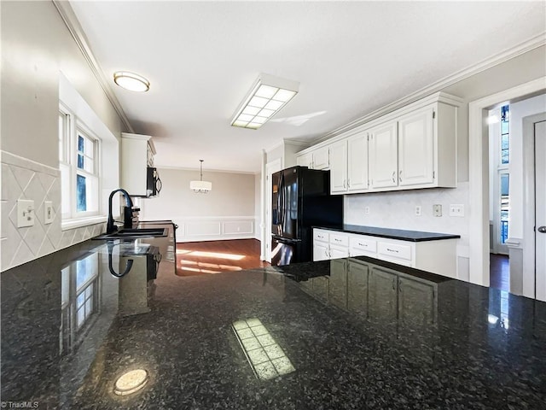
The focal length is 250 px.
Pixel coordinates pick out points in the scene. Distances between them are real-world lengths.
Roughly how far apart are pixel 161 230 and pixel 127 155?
136 cm

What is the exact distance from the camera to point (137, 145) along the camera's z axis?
3297 mm

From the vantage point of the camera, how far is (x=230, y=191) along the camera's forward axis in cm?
816

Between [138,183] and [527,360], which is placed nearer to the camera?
[527,360]

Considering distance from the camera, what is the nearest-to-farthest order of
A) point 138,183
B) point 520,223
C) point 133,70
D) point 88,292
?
point 88,292
point 133,70
point 520,223
point 138,183

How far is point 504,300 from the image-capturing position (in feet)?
2.16

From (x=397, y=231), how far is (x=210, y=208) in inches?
243

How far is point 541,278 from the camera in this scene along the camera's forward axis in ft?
7.89

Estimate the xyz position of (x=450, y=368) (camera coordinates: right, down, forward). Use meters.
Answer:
(0.26, 0.24, 0.37)

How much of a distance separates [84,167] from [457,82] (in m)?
3.72

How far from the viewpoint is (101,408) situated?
0.28 metres

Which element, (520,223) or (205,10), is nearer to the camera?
(205,10)

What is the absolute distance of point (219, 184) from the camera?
8.01 m

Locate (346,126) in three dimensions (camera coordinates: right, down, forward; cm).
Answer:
(108, -114, 358)

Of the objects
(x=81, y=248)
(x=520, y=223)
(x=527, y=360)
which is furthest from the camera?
(x=520, y=223)

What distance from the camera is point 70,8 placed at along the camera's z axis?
57.7 inches

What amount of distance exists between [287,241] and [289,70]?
2223mm

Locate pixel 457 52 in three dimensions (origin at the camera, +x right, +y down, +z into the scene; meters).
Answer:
(1.44, -1.19, 1.91)

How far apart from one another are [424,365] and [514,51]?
259 centimetres

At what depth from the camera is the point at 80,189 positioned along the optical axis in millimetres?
2432

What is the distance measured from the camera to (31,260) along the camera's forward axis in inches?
42.3

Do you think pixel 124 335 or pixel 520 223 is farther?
pixel 520 223

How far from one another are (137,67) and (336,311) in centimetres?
246
